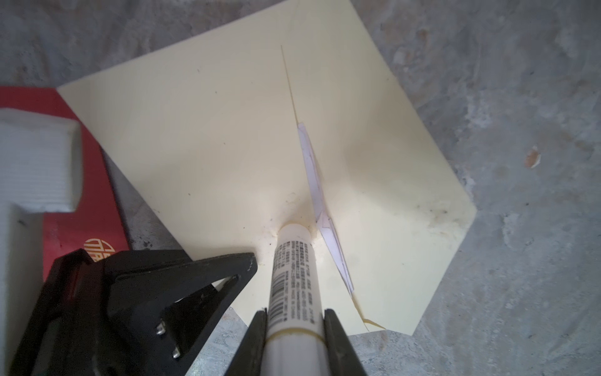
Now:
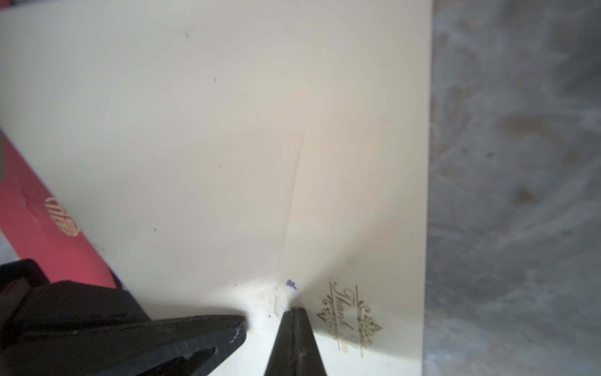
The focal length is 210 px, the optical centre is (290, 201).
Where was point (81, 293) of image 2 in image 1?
moved
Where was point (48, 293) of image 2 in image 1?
moved
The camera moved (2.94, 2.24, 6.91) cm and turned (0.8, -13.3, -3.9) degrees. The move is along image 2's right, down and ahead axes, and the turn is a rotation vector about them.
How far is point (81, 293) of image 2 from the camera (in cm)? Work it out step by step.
Same point in image 1: it moved, so can't triangulate
Depth ≈ 8.2 cm
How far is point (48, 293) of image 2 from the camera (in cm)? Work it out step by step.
Same point in image 1: it moved, so can't triangulate
Depth ≈ 7.7 cm
